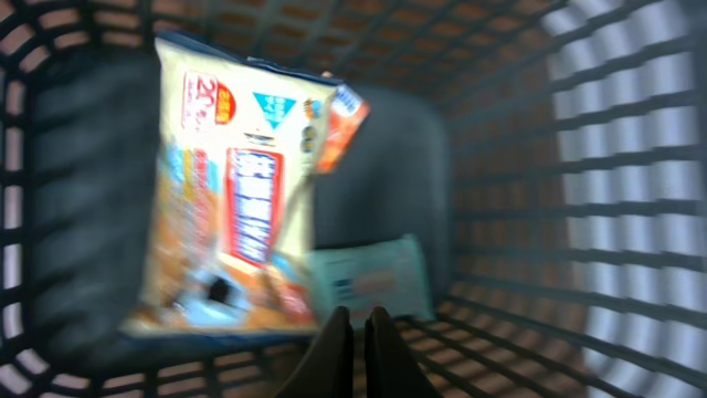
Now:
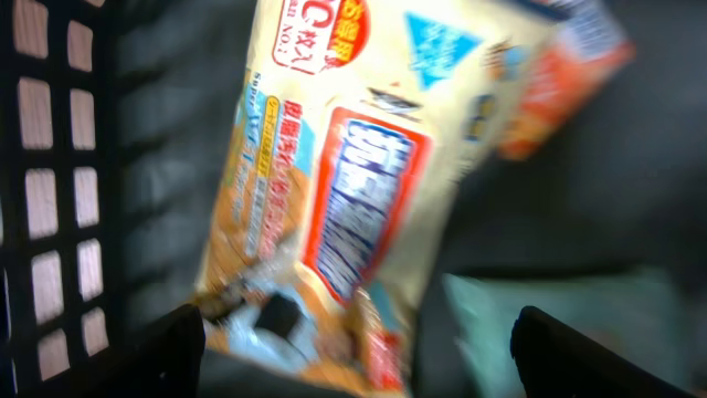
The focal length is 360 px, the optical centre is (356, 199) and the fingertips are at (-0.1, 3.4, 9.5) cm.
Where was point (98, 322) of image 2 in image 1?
[17, 313]
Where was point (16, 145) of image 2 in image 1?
out of view
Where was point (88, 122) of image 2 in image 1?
[19, 150]
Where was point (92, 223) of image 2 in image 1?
[16, 231]
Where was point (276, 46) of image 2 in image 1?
[183, 119]
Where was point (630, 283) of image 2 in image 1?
[398, 243]
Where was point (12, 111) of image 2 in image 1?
out of view
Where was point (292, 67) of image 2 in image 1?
[195, 130]
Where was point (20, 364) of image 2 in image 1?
out of view
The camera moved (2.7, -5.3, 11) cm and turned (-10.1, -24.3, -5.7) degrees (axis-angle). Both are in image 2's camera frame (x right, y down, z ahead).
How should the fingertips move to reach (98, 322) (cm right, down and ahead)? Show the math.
Same point in image 1: (17, 313)
Lens distortion: small
Without the rotation = (17, 313) rotated by (10.1, 24.3, 5.7) degrees = (233, 209)
Shift in x = 233 - 98 = 135 px
Pixels from centre = 233 - 356 = -123 px
Depth = (focal length * move right - pixels from centre * move ahead) / shift = (360 * 2.7 - (-123) * 11) / 135 = (972 - (-1353)) / 135 = 2325 / 135 = 17.2 cm
Right of the camera ~ -12.5 cm
Down from the camera ~ 6.0 cm
From the fingertips = (right, down, depth) - fingertips = (-12.5, 6.0, 17.2) - (-0.1, 3.4, 9.5) = (-12.4, 2.6, 7.7) cm
Would closing now pinch that exact spot? no
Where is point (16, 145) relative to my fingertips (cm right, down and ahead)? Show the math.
Same point in image 1: out of view, so can't triangulate
Depth by eye ~ 13.5 cm
Right of the camera ~ -12.9 cm
Down from the camera ~ -2.1 cm
From the fingertips = (right, down, depth) - fingertips = (-12.9, -2.1, 13.5) - (-0.1, 3.4, 9.5) = (-12.8, -5.5, 4.0) cm
Would closing now pinch that exact spot? no
